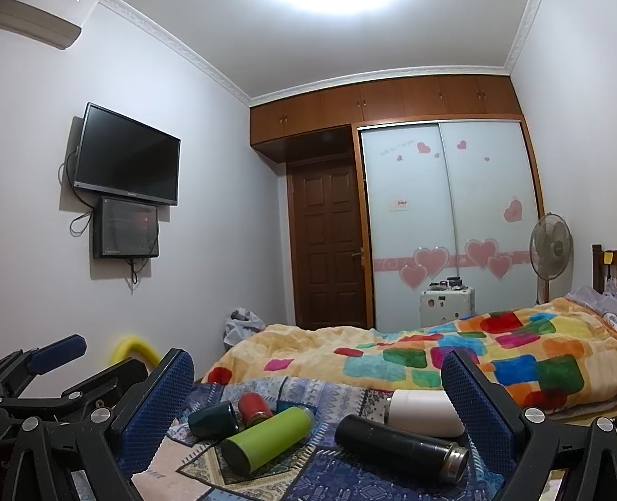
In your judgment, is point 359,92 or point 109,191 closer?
point 109,191

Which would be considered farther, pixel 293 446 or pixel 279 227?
pixel 279 227

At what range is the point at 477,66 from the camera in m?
1.934

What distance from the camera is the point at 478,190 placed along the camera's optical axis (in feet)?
6.611

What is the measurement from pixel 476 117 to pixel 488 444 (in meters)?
2.642

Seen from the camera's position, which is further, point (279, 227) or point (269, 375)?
point (279, 227)

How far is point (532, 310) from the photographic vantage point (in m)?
0.980

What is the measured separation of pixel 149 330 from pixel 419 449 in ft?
4.981

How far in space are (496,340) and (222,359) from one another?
3.283 ft

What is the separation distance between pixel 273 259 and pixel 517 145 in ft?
8.466

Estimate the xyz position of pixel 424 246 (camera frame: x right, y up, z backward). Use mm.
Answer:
(904, 39, -2179)

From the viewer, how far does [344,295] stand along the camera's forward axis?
2.999 meters

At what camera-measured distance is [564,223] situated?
1348 mm

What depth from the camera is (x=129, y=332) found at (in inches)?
50.15

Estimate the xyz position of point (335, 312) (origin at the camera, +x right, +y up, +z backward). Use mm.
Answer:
(278, -650, -3029)

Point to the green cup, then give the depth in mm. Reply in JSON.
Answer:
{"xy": [269, 439], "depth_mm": 376}

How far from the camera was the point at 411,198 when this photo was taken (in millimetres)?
2226

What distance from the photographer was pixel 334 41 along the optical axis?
1.830 m
